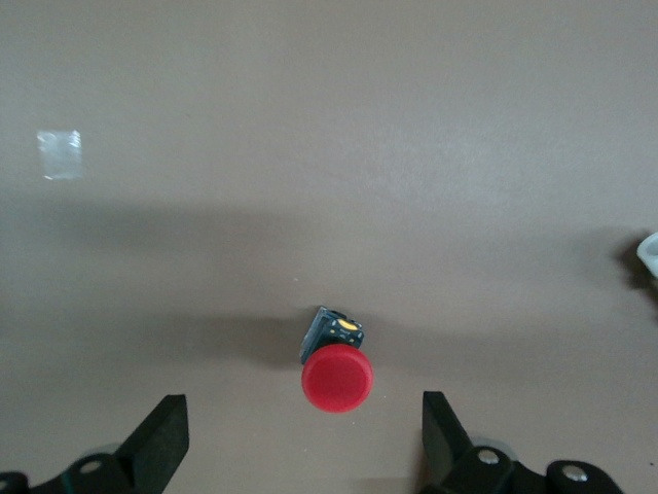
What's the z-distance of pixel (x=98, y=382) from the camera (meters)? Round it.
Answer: Approx. 0.28 meters
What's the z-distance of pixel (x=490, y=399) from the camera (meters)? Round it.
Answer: Approx. 0.31 meters
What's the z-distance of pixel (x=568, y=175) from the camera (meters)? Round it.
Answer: Approx. 0.28 meters
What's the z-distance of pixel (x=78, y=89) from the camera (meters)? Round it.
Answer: Approx. 0.25 meters
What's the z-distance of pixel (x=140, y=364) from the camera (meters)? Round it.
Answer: Approx. 0.28 meters
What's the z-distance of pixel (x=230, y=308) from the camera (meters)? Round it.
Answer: Approx. 0.28 meters
